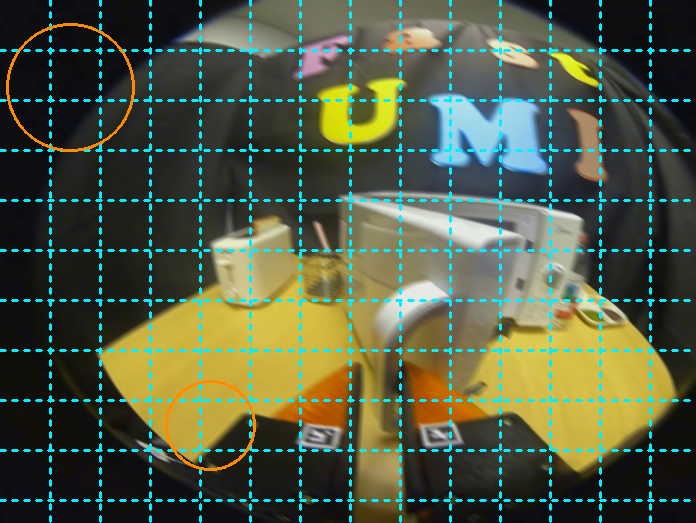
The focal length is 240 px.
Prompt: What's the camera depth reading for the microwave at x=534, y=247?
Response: The estimated depth of the microwave at x=534, y=247 from the camera is 286 millimeters.

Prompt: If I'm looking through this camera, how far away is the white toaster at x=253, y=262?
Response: Along the camera's viewing axis, the white toaster at x=253, y=262 is 473 millimeters out.

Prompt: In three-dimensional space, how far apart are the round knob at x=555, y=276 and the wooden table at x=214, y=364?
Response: The wooden table at x=214, y=364 lies at a distance from the round knob at x=555, y=276 of about 566 millimeters.

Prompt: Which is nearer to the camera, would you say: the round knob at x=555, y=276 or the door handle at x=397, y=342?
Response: Of the two, the round knob at x=555, y=276 and the door handle at x=397, y=342, the one nearest the camera is the door handle.

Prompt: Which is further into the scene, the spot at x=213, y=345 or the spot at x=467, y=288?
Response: For the spot at x=213, y=345 versus the spot at x=467, y=288, the deeper object is the spot at x=213, y=345.

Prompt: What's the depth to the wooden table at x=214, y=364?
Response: The distance between the lens and the wooden table at x=214, y=364 is 304 millimeters.

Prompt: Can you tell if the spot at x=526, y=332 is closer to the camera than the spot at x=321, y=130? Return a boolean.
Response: True

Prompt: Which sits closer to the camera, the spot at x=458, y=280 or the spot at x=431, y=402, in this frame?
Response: Of the spot at x=458, y=280 and the spot at x=431, y=402, nearest the camera position is the spot at x=431, y=402.

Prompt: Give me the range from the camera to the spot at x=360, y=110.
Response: Relative to the camera, the spot at x=360, y=110 sits at a depth of 649 millimeters.

